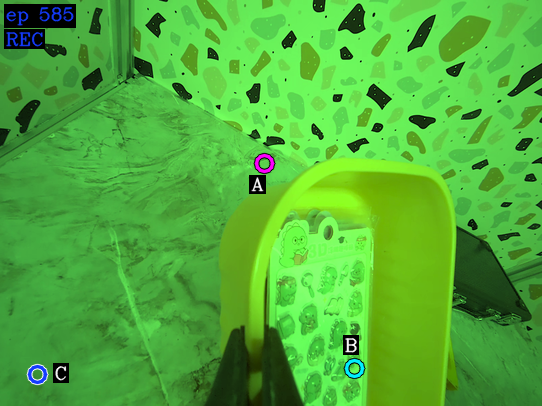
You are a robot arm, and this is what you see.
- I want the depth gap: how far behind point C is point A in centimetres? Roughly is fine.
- My estimate is 32 centimeters.
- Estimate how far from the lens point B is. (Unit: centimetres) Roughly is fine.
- That's 17 centimeters.
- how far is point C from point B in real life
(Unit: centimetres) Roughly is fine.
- ~27 centimeters
